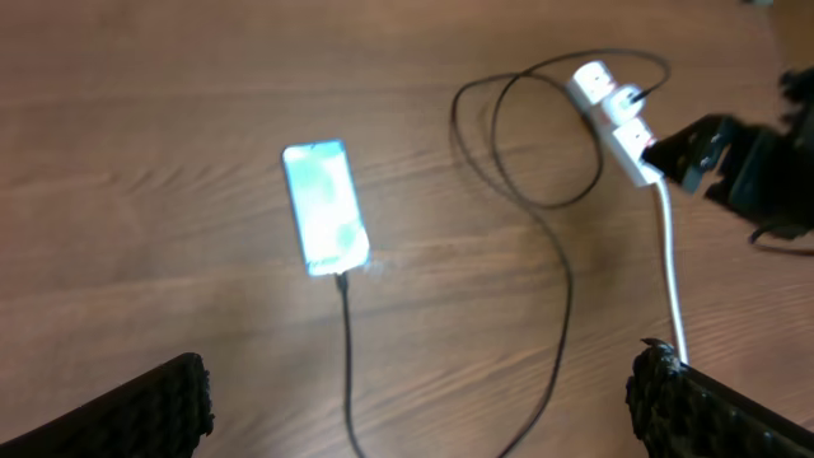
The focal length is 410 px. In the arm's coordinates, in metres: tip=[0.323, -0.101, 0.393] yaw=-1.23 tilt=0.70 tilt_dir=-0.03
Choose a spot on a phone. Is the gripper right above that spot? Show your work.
Phone: pixel (335, 242)
Spot straight below the gripper: (301, 321)
Gap right in the picture ≈ 0.034 m
Gap up in the picture ≈ 0.093 m
Picture right, in the arm's axes = (cos(yaw), sin(yaw)) = (cos(-1.23), sin(-1.23)) = (0.334, -0.942)
Picture up, in the arm's axes = (-sin(yaw), cos(yaw)) = (0.942, 0.334)
Move = gap right × picture right + gap up × picture up = 0.034 × (0.334, -0.942) + 0.093 × (0.942, 0.334) = (0.099, -0.001) m
Goal = tip + move = (0.323, -0.101) + (0.099, -0.001) = (0.422, -0.102) m
Distance to move = √(0.099² + (-0.001)²) = 0.099 m
Lined up (within 0.02 m)? 0.099 ≥ 0.02, so no
